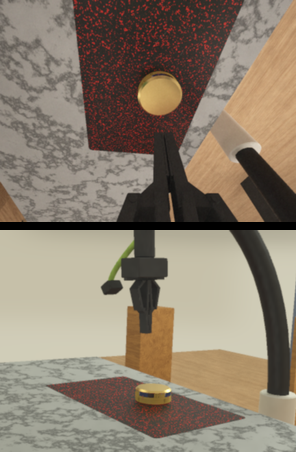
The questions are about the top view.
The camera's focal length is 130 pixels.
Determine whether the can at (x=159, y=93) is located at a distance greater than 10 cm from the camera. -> Yes.
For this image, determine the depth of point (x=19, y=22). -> Seen from the camera, point (x=19, y=22) lies at a depth of 20.2 cm.
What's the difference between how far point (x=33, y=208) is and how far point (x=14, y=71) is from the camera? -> The front-to-back separation from point (x=14, y=71) back to point (x=33, y=208) is 29.3 cm.
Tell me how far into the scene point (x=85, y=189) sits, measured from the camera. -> From where the picture was taken, point (x=85, y=189) is about 47.3 cm away.
